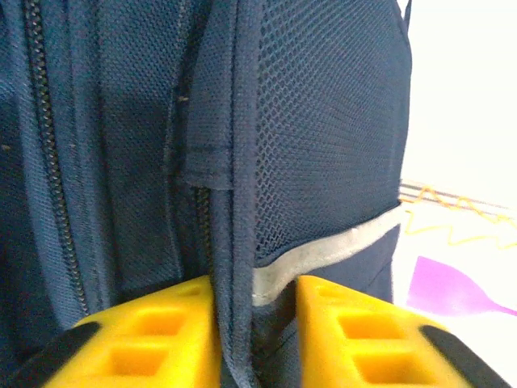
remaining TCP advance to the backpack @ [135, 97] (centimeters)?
1.3 centimeters
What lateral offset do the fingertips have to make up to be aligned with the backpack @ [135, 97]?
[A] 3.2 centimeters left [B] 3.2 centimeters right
[A] 3.2 centimeters left
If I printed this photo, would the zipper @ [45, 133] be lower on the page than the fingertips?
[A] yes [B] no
[B] no
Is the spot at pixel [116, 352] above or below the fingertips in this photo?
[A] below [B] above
[A] below
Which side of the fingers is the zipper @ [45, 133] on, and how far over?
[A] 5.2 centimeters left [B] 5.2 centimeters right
[A] 5.2 centimeters left
